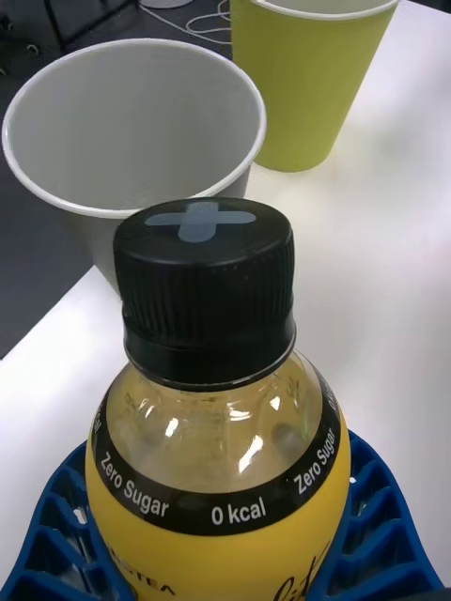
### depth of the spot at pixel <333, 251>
It's 51.3 centimetres away.

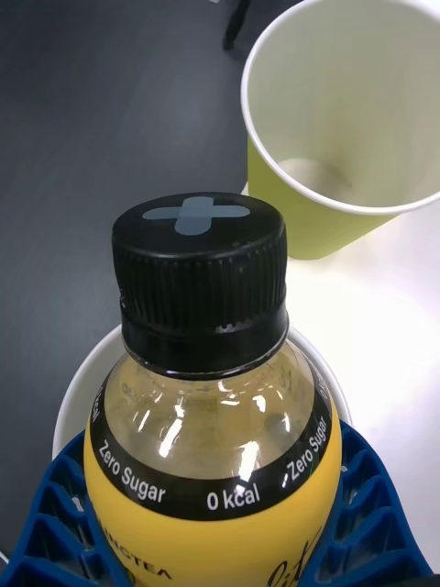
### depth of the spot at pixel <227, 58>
It's 59.2 centimetres away.

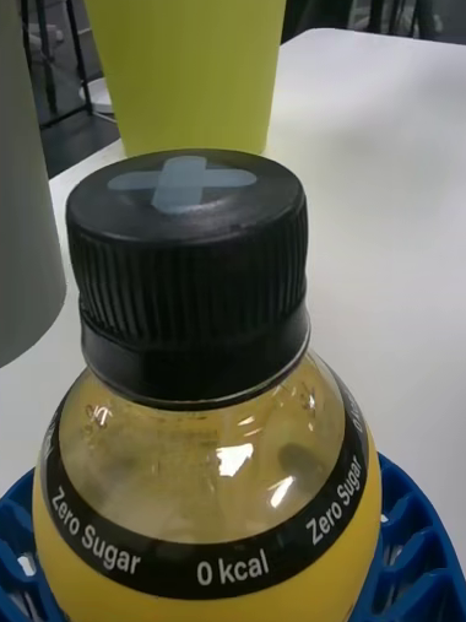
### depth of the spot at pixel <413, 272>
It's 37.5 centimetres away.

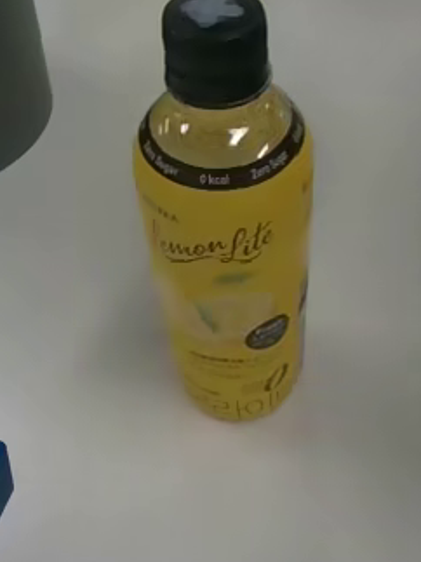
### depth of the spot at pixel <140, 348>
It's 37.0 centimetres away.

